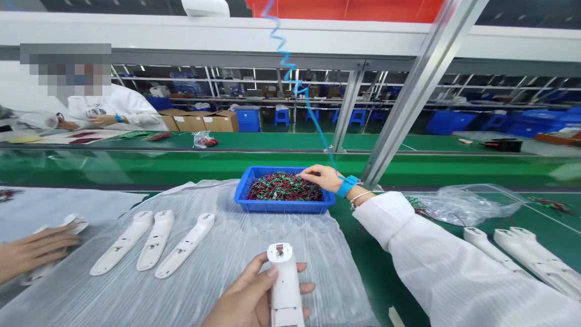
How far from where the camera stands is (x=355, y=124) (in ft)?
17.227

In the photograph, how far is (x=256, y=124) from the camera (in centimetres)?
347.8

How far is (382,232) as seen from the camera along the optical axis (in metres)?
0.257

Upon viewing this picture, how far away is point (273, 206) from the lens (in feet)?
1.294

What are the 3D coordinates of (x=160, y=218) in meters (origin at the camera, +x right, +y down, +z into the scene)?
(-0.313, 0.175, 0.372)

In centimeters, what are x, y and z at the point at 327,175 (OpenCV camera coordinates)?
(8.1, 3.3, 33.9)

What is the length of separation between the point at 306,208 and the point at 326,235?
88 millimetres

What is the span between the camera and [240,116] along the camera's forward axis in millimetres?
3262

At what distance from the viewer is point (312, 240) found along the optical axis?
34.3cm

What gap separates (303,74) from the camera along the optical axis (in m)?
3.726

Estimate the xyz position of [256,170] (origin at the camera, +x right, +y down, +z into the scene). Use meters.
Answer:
(-0.112, 0.032, 0.509)

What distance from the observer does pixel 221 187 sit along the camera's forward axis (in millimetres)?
491

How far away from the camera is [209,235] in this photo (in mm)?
347
